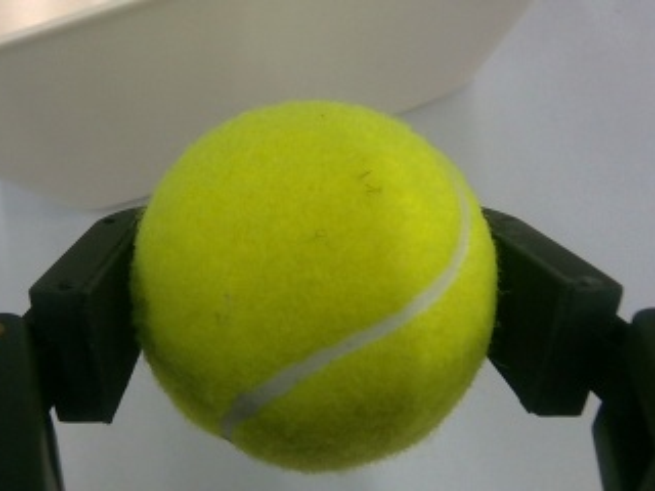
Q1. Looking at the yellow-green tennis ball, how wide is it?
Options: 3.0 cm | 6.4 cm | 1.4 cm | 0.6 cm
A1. 6.4 cm

